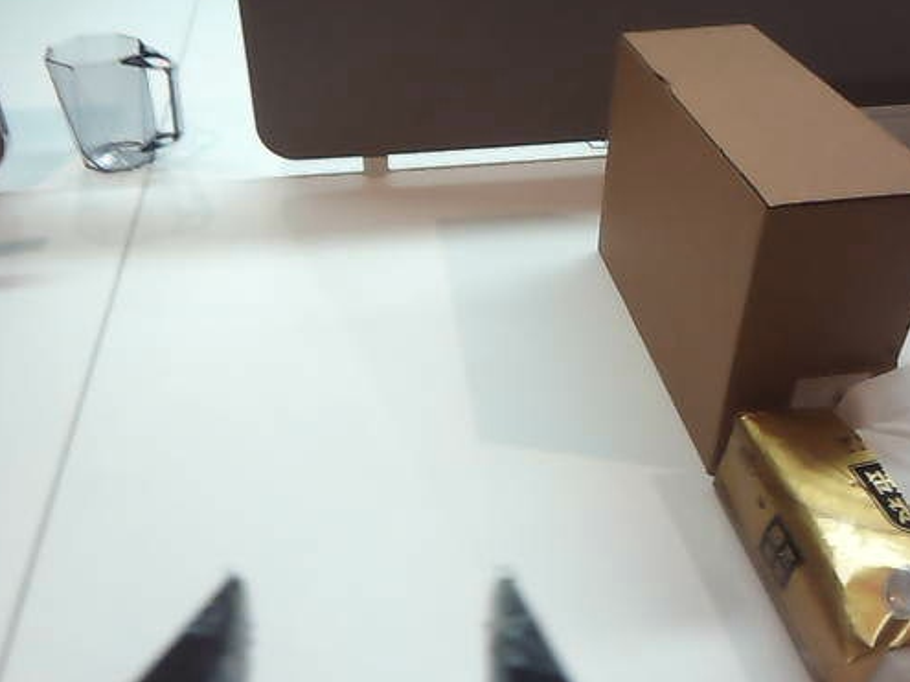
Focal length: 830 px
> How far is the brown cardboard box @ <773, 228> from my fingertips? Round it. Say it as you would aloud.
Thirty-two centimetres.
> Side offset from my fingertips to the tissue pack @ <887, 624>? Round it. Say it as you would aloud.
Right eighteen centimetres.
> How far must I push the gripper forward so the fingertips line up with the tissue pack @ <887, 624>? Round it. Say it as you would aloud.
Sixteen centimetres.
